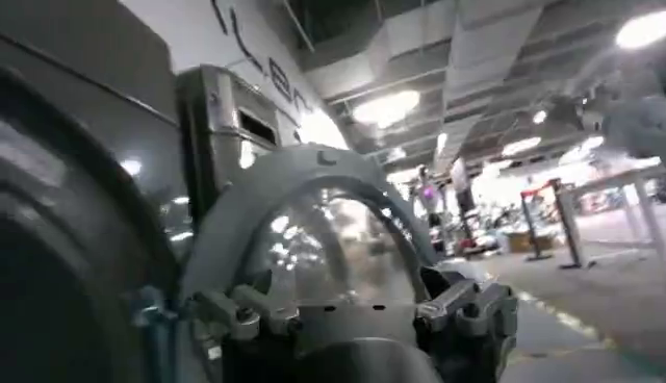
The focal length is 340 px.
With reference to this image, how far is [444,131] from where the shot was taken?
8.150m

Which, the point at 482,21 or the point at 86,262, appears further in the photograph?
the point at 482,21

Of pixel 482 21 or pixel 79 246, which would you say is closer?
pixel 79 246

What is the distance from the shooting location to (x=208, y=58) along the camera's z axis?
2.399 metres

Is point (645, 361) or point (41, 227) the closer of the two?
point (41, 227)

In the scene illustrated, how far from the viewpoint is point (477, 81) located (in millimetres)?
6664

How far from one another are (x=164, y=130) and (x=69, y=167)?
178 millimetres

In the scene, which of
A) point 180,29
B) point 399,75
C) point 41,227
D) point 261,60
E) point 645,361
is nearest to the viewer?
point 41,227

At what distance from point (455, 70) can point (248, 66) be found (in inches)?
167.96

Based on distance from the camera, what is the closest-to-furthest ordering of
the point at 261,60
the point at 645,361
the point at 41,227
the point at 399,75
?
1. the point at 41,227
2. the point at 645,361
3. the point at 261,60
4. the point at 399,75

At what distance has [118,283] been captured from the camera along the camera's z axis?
13.13 inches

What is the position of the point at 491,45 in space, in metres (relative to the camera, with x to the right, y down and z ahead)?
(2.505, -2.392, 5.419)

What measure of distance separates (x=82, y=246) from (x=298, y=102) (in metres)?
4.491

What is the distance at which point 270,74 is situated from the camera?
3686mm

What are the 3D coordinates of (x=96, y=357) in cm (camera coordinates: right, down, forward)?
(-21.7, 14.7, 31.1)

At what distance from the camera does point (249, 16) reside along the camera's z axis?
3.442m

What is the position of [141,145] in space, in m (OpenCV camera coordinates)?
(-0.242, -0.064, 0.428)

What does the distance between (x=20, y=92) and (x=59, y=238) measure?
12.9 cm

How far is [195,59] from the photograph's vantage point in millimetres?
2221

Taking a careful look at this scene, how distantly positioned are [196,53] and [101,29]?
82.32 inches

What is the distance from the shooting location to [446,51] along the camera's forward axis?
6242 millimetres

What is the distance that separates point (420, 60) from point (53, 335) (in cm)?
688.1

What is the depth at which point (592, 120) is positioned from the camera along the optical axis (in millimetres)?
723
